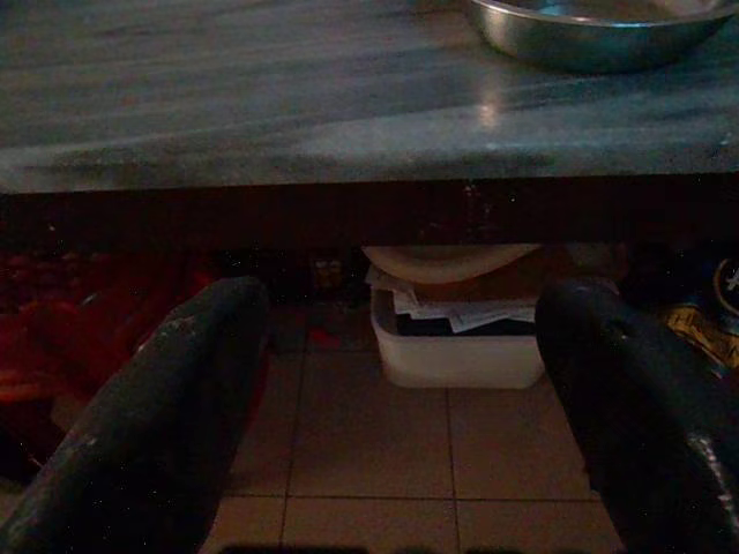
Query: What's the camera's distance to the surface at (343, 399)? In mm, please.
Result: 899 millimeters
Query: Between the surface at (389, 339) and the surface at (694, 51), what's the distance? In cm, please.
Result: 56.7 centimeters
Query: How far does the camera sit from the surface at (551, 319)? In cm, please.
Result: 9.1 centimeters
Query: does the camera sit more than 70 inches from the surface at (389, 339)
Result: no
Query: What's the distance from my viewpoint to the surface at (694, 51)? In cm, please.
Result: 24.8 centimeters
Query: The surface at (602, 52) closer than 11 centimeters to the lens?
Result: no
